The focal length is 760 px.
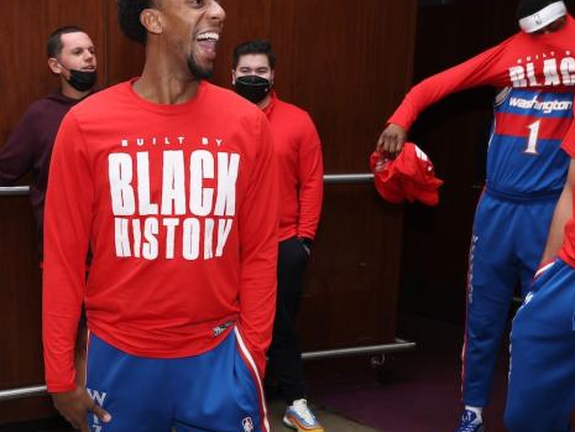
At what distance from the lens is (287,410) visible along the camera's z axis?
3439 mm

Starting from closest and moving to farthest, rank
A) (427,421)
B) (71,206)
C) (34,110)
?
1. (71,206)
2. (34,110)
3. (427,421)

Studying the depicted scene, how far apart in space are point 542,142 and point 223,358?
75.4 inches

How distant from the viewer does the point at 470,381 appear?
3.28m

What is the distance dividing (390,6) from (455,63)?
6.01 feet

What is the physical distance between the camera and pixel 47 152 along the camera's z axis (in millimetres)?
2683

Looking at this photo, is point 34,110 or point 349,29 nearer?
point 34,110

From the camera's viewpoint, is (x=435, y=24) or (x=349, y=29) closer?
(x=349, y=29)

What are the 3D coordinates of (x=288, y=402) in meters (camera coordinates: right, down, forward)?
(0.00, 0.82, 3.43)

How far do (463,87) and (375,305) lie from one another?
125 centimetres

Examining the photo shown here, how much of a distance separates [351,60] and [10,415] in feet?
7.37

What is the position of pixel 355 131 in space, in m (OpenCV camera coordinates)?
(0.33, -0.41, 3.80)

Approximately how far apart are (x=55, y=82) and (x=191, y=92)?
1635 millimetres

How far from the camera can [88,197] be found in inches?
59.9

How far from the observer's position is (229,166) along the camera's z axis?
156cm

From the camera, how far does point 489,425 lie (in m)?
3.54

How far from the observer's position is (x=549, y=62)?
3.06m

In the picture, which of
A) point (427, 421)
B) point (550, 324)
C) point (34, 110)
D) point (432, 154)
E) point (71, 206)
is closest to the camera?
point (71, 206)

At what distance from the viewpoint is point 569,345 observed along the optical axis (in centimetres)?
220

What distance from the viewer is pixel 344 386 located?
156 inches

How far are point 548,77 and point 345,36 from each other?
1014mm

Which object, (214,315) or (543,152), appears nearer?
(214,315)

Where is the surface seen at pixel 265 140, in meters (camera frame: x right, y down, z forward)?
(-0.05, -0.16, 1.66)
